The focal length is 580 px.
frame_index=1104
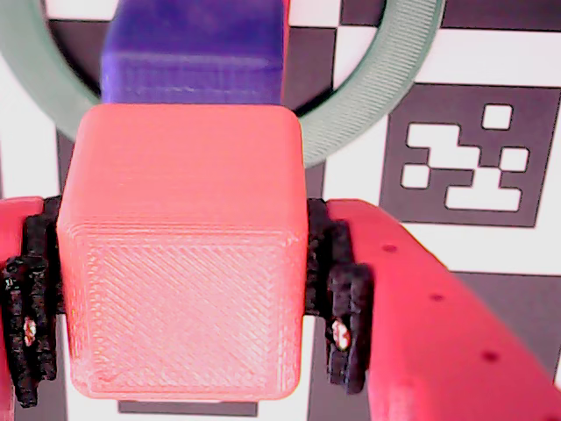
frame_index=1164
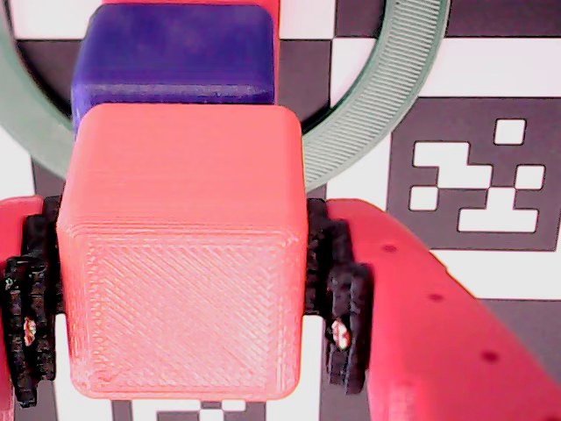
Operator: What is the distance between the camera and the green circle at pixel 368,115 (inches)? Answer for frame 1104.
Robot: about 4.2 inches
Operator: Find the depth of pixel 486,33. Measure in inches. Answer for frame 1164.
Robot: about 3.6 inches
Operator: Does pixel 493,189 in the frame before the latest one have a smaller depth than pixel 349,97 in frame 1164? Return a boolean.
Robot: false
